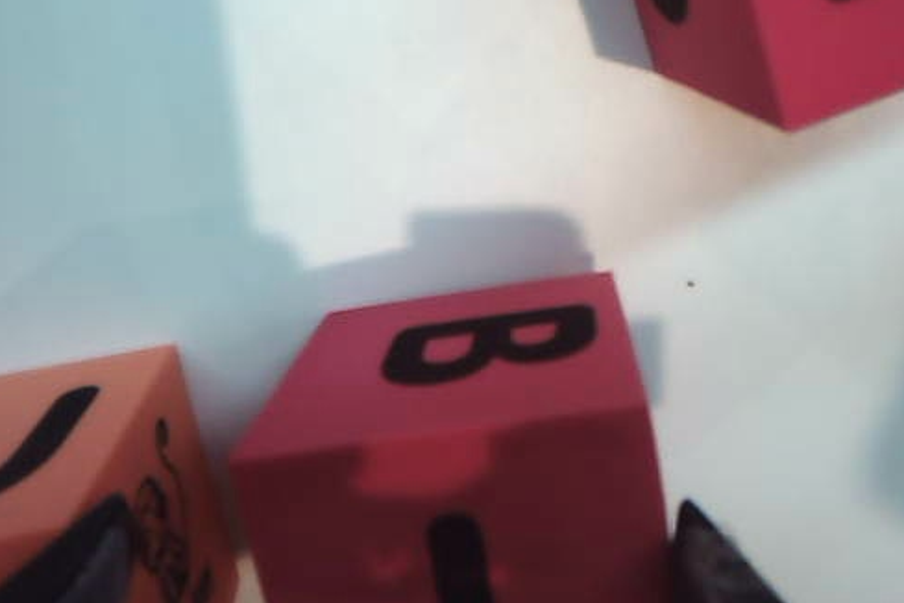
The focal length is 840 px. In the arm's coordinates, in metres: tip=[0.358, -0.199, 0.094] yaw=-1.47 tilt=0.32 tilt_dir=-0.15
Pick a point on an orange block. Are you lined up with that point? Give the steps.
Orange block: pixel (8, 474)
Going straight down, the gripper lands at: (399, 530)
Offset right in the picture ~ -0.053 m
Offset up in the picture ~ -0.005 m, after correcting for the viewing angle (in raw pixels, the point is above the landing spot)
Picture right, in the arm's axes = (cos(yaw), sin(yaw)) = (cos(-1.47), sin(-1.47)) = (0.101, -0.995)
Picture up, in the arm's axes = (-sin(yaw), cos(yaw)) = (0.995, 0.101)
Move = offset right * picture right + offset up * picture up = -0.053 * (0.101, -0.995) + (-0.005) * (0.995, 0.101) = (-0.010, 0.052) m
Target = tip + move = (0.358, -0.199) + (-0.010, 0.052) = (0.348, -0.147) m
Length of the move = sqrt((-0.010)**2 + 0.052**2) = 0.053 m
Lined up (within 0.02 m)? 0.053 >= 0.02, so no
